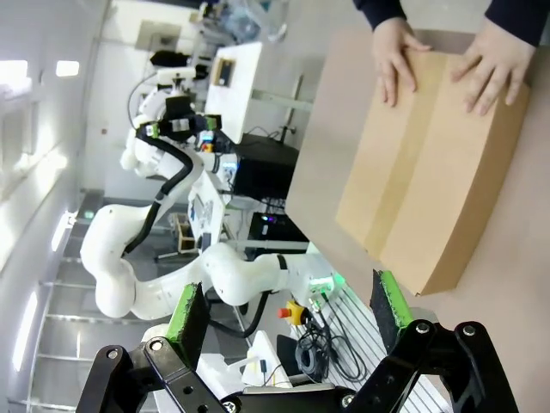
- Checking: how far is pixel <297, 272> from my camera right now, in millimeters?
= 918
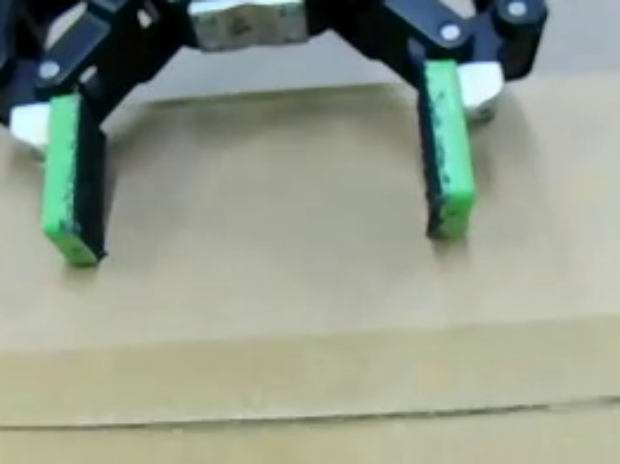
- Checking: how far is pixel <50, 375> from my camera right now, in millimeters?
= 171
